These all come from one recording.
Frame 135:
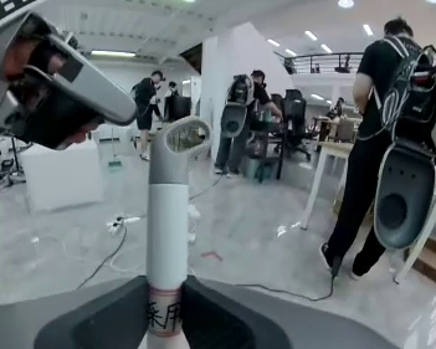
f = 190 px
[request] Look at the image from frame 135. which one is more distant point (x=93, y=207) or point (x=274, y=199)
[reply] point (x=274, y=199)
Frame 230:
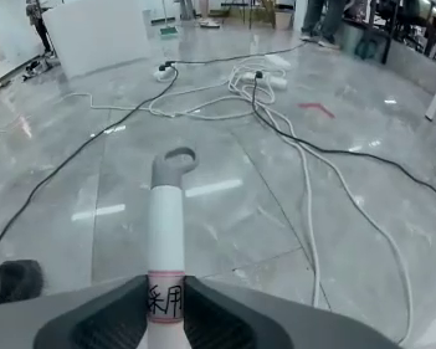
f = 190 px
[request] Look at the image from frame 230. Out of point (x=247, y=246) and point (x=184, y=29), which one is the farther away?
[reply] point (x=184, y=29)
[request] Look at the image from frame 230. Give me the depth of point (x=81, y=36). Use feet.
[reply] 3.2 feet
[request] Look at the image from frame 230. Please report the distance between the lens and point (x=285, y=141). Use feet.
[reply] 1.9 feet
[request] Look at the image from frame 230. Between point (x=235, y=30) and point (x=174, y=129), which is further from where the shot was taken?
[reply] point (x=235, y=30)
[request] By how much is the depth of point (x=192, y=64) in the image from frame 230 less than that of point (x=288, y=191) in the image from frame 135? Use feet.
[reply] 4.8 feet
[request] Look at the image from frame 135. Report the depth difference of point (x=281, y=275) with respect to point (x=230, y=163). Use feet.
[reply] -5.7 feet
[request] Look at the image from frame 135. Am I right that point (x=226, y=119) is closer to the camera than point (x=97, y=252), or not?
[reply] no
